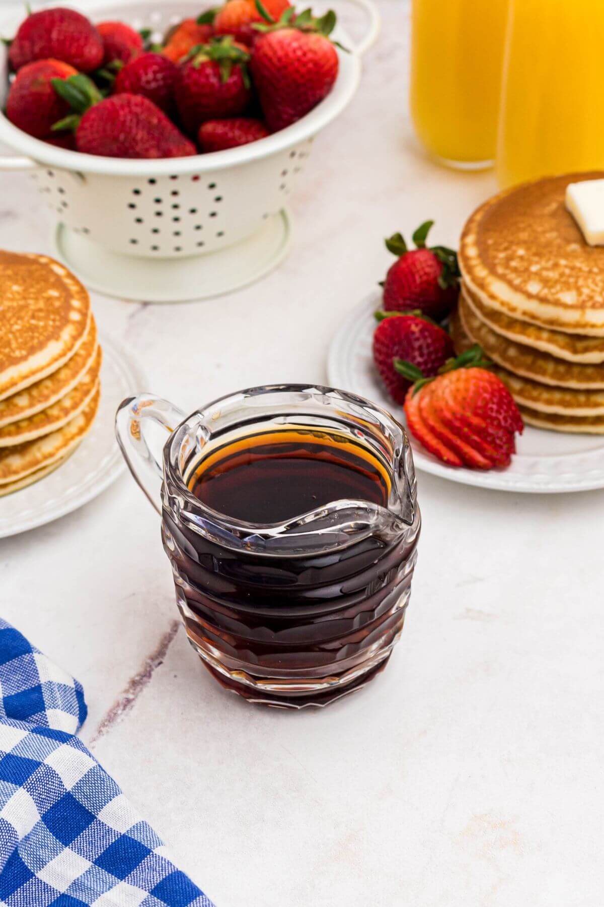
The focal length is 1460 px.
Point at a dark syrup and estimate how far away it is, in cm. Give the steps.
Location: (299, 584)
Edge pixels: (280, 432), (299, 701)
Size in pixels = √((299 − 280)² + (701 − 432)²) = 270 px
True size ≈ 8.1 cm
Depth = focal length × true size ÷ size in pixels = 1460 × 8.1 ÷ 270 = 43.8 cm
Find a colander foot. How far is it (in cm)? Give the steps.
Location: (177, 268)
Edge pixels: (63, 263), (284, 256)
Size in pixels = √((284 − 63)² + (263 − 256)²) = 221 px
True size ≈ 10.0 cm
Depth = focal length × true size ÷ size in pixels = 1460 × 10.0 ÷ 221 = 66.1 cm
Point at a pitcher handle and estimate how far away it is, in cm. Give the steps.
Location: (142, 444)
Edge pixels: (144, 394), (157, 512)
Size in pixels = √((157 − 144)² + (512 − 394)²) = 119 px
True size ≈ 3.8 cm
Depth = focal length × true size ÷ size in pixels = 1460 × 3.8 ÷ 119 = 46.6 cm
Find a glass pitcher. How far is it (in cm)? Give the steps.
Location: (293, 567)
Edge pixels: (211, 403), (352, 689)
Size in pixels = √((352 − 211)² + (689 − 403)²) = 319 px
True size ≈ 9.5 cm
Depth = focal length × true size ÷ size in pixels = 1460 × 9.5 ÷ 319 = 43.5 cm
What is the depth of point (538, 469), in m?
0.535
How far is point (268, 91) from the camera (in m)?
0.620
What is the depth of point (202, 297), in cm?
65.3
